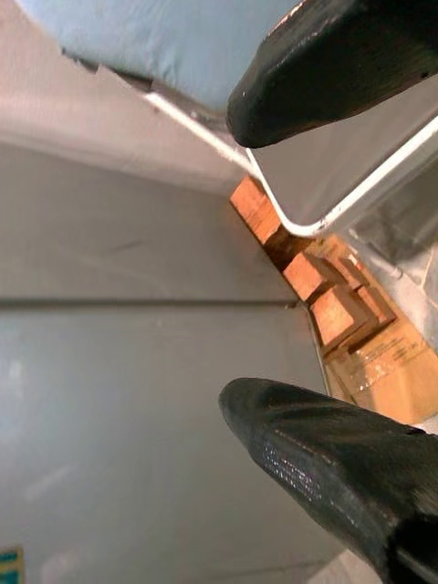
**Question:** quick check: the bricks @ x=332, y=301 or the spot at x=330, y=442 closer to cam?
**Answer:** the spot at x=330, y=442

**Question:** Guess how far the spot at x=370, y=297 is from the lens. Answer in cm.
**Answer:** 84.5 centimeters

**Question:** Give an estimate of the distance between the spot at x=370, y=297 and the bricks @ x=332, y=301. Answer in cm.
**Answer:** 12.0 centimeters

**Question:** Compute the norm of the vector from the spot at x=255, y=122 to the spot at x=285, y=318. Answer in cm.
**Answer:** 69.7 centimeters

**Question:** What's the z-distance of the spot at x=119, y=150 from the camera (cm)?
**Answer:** 84.1 centimeters

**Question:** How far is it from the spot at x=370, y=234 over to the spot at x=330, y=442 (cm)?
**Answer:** 93.8 centimeters

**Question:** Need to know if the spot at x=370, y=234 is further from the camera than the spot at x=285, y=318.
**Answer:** yes

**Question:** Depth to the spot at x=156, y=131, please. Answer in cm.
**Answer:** 84.2 centimeters

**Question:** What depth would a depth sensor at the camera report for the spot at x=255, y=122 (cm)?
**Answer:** 8.8 centimeters

